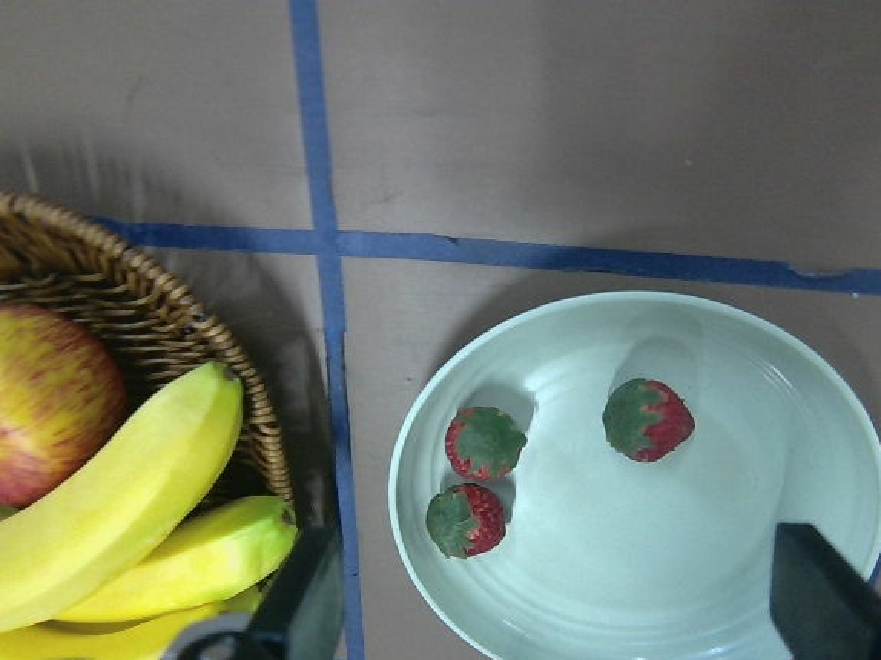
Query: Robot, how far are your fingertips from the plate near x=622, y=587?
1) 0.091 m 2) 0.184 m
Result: 2)
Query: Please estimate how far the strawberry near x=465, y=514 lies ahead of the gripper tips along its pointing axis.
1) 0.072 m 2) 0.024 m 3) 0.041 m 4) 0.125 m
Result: 4)
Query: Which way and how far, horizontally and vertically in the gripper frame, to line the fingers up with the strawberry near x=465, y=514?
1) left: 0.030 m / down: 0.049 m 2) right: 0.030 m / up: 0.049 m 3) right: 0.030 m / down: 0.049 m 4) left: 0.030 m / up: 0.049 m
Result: 1)
